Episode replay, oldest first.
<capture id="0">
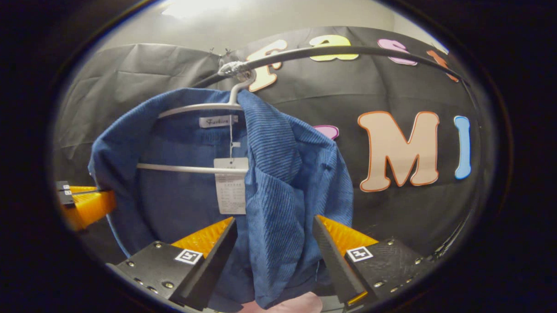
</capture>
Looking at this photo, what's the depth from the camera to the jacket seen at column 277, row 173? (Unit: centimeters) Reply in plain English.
I'd say 18 cm.
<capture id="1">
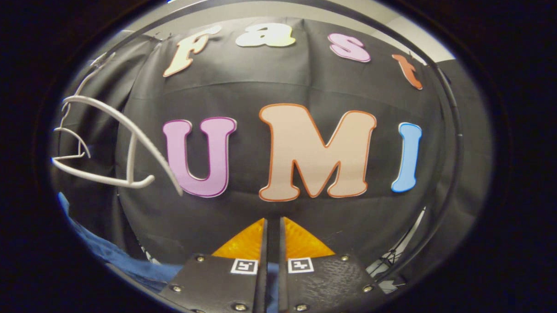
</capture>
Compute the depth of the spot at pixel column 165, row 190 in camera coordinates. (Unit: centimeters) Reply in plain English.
Estimated at 39 cm.
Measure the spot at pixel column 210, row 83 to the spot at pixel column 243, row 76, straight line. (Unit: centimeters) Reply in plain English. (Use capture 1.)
Straight line: 11 cm.
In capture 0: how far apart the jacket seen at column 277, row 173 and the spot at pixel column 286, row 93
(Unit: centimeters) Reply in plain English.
About 52 cm, straight-line.
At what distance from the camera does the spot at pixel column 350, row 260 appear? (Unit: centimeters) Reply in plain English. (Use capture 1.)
Approximately 6 cm.
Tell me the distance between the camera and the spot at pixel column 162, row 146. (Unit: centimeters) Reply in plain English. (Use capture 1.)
Its depth is about 39 cm.
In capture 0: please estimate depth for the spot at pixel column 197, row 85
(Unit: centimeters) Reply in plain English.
It's roughly 22 cm from the lens.
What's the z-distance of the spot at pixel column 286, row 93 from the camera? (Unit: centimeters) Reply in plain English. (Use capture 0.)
58 cm, roughly.
